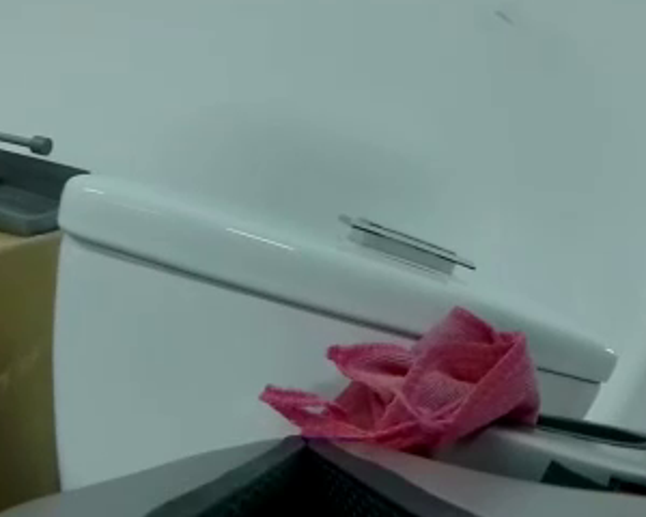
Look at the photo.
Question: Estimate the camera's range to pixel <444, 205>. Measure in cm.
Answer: I'd say 36.7 centimetres.

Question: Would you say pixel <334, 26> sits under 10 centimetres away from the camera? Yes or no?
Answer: No

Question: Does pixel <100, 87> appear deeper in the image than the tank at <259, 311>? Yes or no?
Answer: Yes

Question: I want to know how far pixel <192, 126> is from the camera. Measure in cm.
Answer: It's 32.0 centimetres away.

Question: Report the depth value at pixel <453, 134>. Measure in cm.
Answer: That's 35.4 centimetres.

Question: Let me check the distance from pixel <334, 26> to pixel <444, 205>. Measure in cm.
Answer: Roughly 23.6 centimetres.

